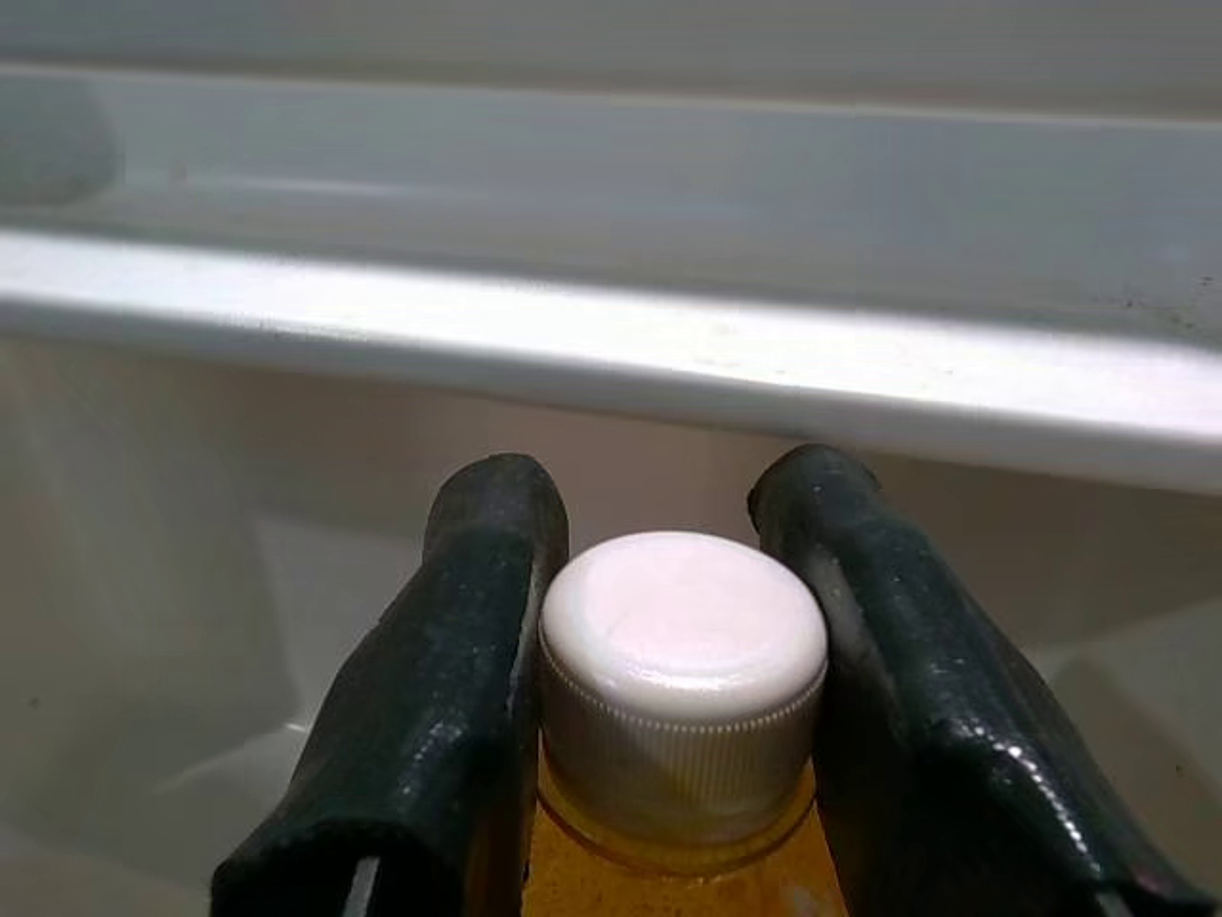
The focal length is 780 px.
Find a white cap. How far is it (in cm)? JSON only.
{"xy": [684, 644], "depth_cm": 6.7}
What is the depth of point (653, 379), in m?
0.107
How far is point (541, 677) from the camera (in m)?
0.068
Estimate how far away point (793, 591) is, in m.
0.072
